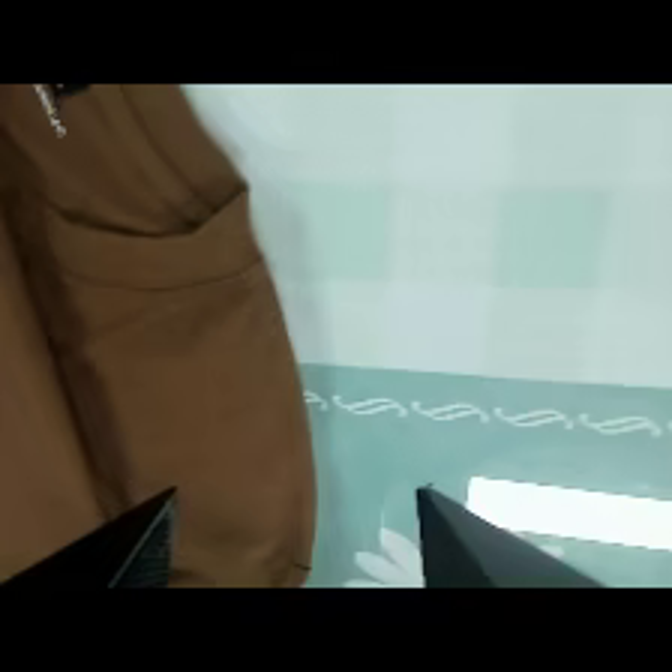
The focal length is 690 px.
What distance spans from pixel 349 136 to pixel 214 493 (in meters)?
0.186

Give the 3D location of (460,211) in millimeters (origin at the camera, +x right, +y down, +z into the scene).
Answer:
(70, -68, 287)

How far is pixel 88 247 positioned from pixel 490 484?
22.2 cm

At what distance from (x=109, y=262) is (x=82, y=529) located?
0.489 ft

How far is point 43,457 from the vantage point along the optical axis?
357mm

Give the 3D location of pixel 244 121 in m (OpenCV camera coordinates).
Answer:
(-0.020, -0.104, 0.284)

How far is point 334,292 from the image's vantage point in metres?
0.308

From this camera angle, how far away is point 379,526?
35.8 centimetres

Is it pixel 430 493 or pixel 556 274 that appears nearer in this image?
pixel 430 493

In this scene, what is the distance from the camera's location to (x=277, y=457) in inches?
13.48

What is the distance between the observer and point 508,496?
338 mm

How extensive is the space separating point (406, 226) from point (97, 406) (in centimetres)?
17.5

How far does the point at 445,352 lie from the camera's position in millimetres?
313

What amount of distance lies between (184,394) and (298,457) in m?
0.064

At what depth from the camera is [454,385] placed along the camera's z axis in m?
0.318

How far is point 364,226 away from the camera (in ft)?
0.967

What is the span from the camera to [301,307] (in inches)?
12.35

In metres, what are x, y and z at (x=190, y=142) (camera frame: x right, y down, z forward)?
(-0.043, -0.097, 0.290)

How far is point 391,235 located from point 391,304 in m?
0.031

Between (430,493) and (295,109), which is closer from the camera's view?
(430,493)
